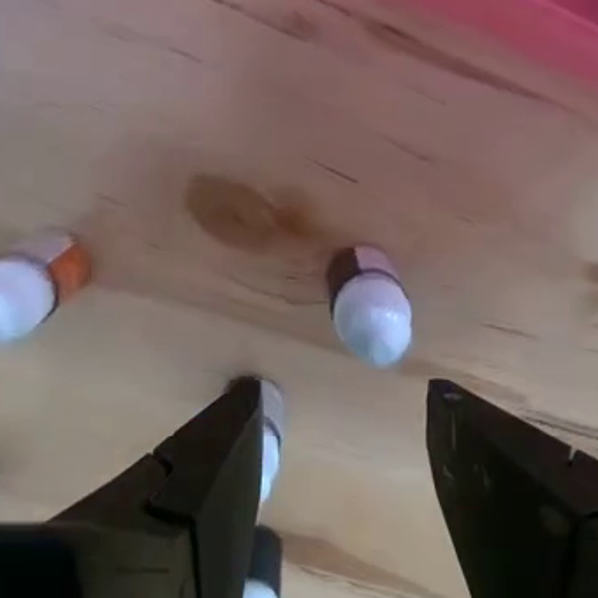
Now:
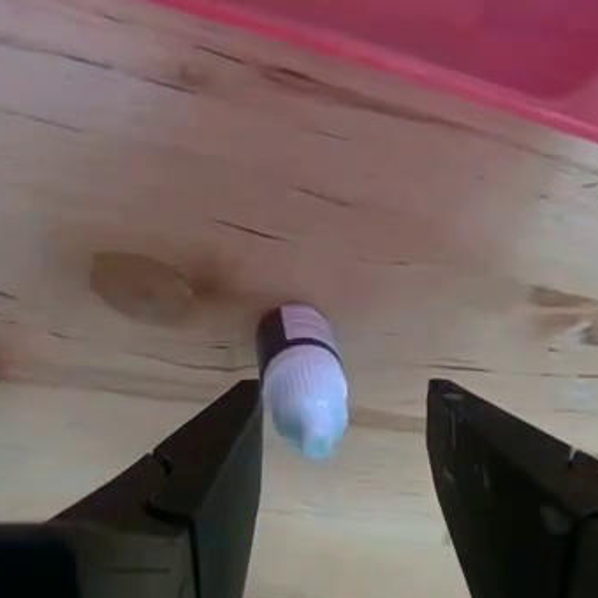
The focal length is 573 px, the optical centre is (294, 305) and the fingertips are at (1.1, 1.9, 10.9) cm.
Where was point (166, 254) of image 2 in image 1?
[257, 183]
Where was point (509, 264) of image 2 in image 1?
[569, 237]
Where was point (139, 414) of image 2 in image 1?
[210, 331]
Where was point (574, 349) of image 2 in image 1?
out of view
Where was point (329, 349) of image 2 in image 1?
[397, 283]
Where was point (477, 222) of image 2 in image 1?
[544, 192]
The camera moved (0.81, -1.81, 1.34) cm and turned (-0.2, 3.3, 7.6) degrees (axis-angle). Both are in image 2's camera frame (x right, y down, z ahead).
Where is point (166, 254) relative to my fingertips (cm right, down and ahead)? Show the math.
In image 1: (257, 183)
Lens distortion: small
With the camera's turn undone = (257, 183) rotated by (0.2, -3.3, -7.6) degrees = (208, 188)
Disparity in y = 188 - 254 = -66 px
Pixels from centre = 188 - 305 = -117 px
Depth = (focal length * move down - pixels from centre * move ahead) / disparity = (573 * (-1.81) - (-117) * 1.34) / (-66) = (-1037.13 - (-156.78)) / (-66) = -880.35 / (-66) = 13.3 cm
Right of the camera = (x - centre x) * depth / focal length = (166 - 294) * 13.3 / 573 = -3.0 cm
Down from the camera = (y - centre y) * depth / focal length = (254 - 305) * 13.3 / 573 = -1.2 cm
Offset = (right, down, depth) - fingertips = (-3.0, -1.2, 13.3) - (1.1, 1.9, 10.9) = (-4.1, -3.1, 2.4) cm
Between the fingers? no
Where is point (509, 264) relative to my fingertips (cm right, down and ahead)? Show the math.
In image 1: (569, 237)
Lens distortion: small
With the camera's turn undone = (569, 237) rotated by (0.2, -3.3, -7.6) degrees = (519, 204)
Disparity in y = 204 - 264 = -60 px
Pixels from centre = 204 - 305 = -101 px
Depth = (focal length * move down - pixels from centre * move ahead) / disparity = (573 * (-1.81) - (-101) * 1.34) / (-60) = (-1037.13 - (-135.34)) / (-60) = -901.79 / (-60) = 15.0 cm
Right of the camera = (x - centre x) * depth / focal length = (509 - 294) * 15.0 / 573 = 5.6 cm
Down from the camera = (y - centre y) * depth / focal length = (264 - 305) * 15.0 / 573 = -1.1 cm
Offset = (right, down, depth) - fingertips = (5.6, -1.1, 15.0) - (1.1, 1.9, 10.9) = (4.5, -3.0, 4.1) cm
Between the fingers? no
